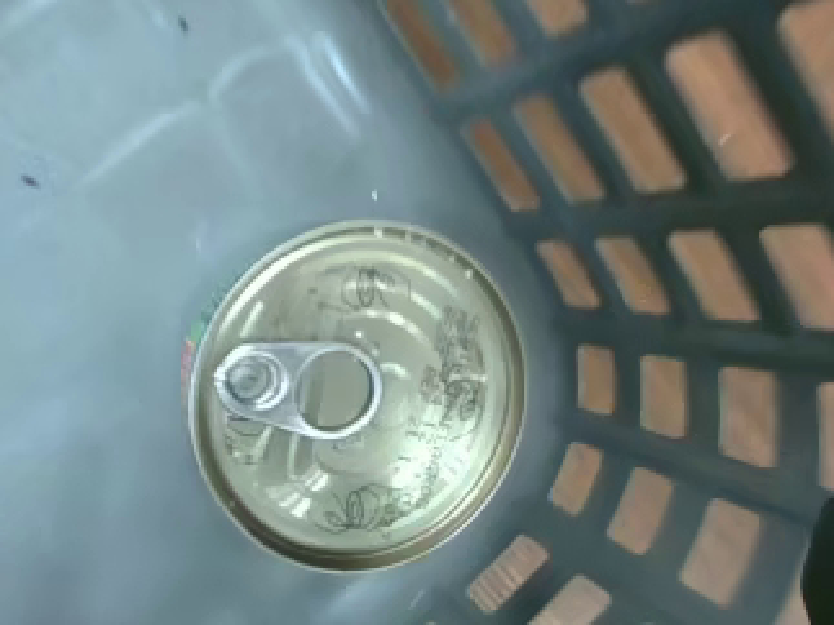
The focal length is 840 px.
how wide the can is? In cm, please.
approx. 8.2 cm
what depth is the can at
In cm, please.
approx. 21.1 cm
